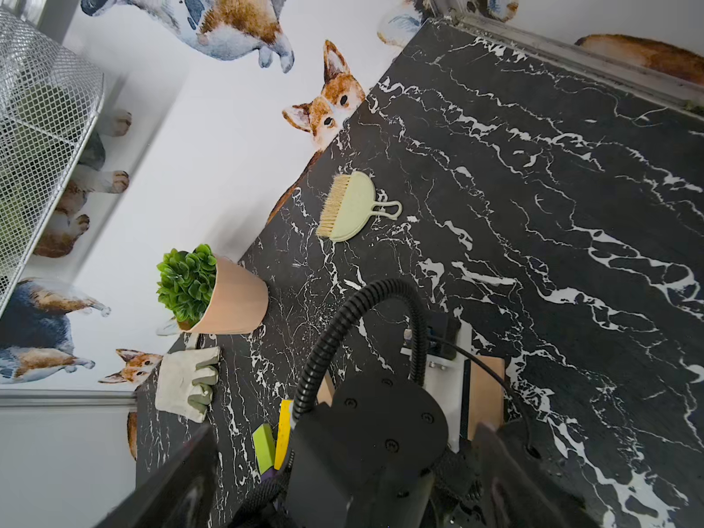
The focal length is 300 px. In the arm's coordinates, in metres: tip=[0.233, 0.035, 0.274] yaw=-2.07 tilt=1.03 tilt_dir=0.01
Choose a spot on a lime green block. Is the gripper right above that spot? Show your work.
Lime green block: pixel (264, 441)
Going straight down, the gripper lands at: (526, 414)
Offset right in the picture ≈ -0.372 m
Offset up in the picture ≈ -0.048 m
Picture right, in the arm's axes = (cos(yaw), sin(yaw)) = (cos(-2.07), sin(-2.07)) = (-0.479, -0.878)
Picture up, in the arm's axes = (-sin(yaw), cos(yaw)) = (0.878, -0.479)
Move = offset right × picture right + offset up × picture up = -0.372 × (-0.479, -0.878) + (-0.048) × (0.878, -0.479) = (0.136, 0.350) m
Goal = tip + move = (0.233, 0.035) + (0.136, 0.350) = (0.369, 0.385) m
Distance to move = √(0.136² + 0.350²) = 0.375 m
Lined up (within 0.02 m)? 0.375 ≥ 0.02, so no
